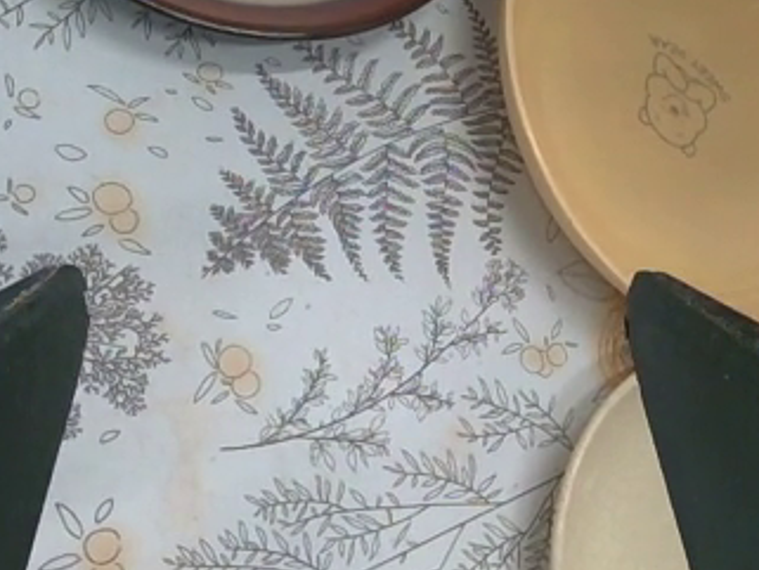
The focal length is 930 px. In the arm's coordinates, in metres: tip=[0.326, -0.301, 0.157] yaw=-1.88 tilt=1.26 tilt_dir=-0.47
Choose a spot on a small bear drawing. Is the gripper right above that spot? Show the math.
Small bear drawing: pixel (679, 100)
Spot straight below the gripper: (150, 389)
Offset right in the picture ~ 0.199 m
Offset up in the picture ~ 0.123 m
Picture right, in the arm's axes = (cos(yaw), sin(yaw)) = (cos(-1.88), sin(-1.88)) = (-0.304, -0.953)
Picture up, in the arm's axes = (-sin(yaw), cos(yaw)) = (0.953, -0.304)
Move = offset right * picture right + offset up * picture up = 0.199 * (-0.304, -0.953) + 0.123 * (0.953, -0.304) = (0.057, -0.227) m
Target = tip + move = (0.326, -0.301) + (0.057, -0.227) = (0.383, -0.528) m
Distance to move = sqrt(0.057**2 + (-0.227)**2) = 0.234 m
Lined up (within 0.02 m)? 0.234 >= 0.02, so no
